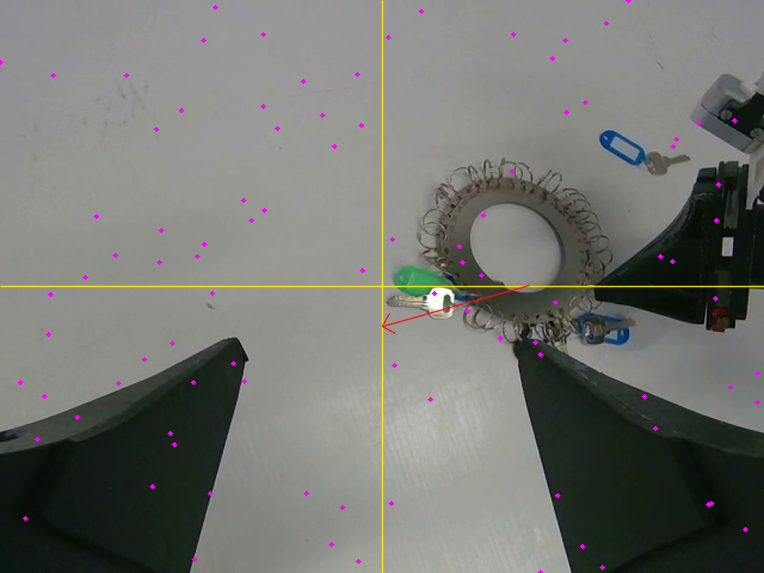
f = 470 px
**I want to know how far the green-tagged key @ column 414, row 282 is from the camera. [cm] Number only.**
37.2

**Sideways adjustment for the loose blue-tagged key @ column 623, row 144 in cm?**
23.8 right

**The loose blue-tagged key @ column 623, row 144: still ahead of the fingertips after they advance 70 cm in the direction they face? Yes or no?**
no

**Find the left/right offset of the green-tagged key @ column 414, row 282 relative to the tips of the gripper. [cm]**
2.5 right

